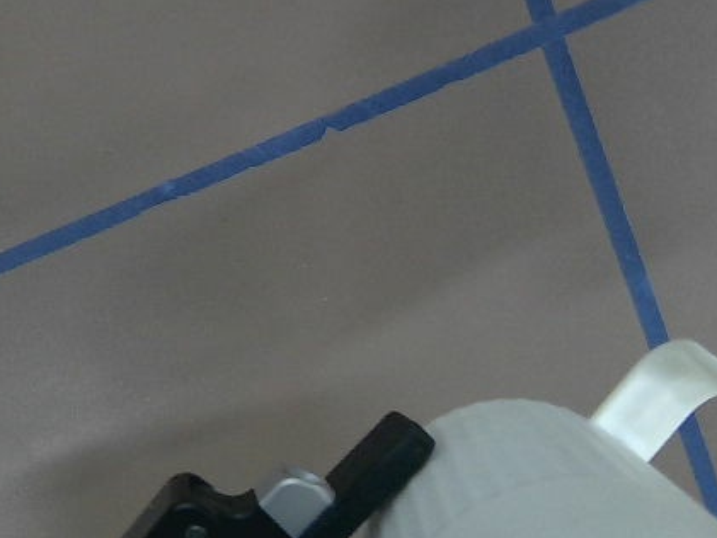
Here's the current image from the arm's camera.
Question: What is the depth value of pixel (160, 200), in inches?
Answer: 14.7 in

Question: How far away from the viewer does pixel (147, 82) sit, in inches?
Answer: 14.0 in

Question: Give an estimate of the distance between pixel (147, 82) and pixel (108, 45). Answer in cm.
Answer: 2.3 cm

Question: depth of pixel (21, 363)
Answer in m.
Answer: 0.405 m

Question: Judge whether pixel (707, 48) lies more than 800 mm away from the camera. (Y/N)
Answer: N

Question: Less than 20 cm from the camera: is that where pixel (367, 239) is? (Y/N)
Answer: N

